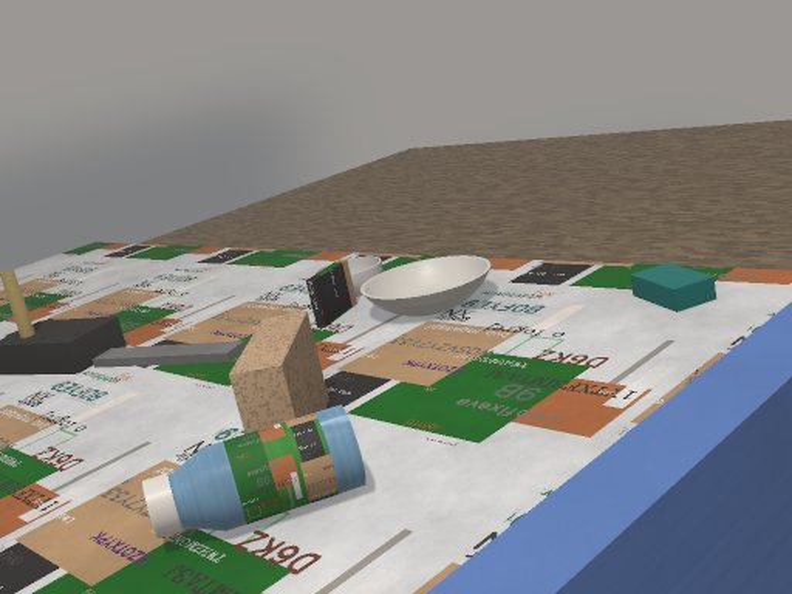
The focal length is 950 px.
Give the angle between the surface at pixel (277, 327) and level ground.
0°.
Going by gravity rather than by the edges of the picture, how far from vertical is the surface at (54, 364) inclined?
0°.
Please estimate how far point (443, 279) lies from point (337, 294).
9.2 centimetres.
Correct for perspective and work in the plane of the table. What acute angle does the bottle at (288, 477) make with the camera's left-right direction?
17°.
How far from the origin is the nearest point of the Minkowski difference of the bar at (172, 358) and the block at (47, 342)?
0.6 centimetres.
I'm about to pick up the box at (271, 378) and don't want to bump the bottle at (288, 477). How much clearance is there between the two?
1.6 centimetres.
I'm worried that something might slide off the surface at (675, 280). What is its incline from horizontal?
1°.
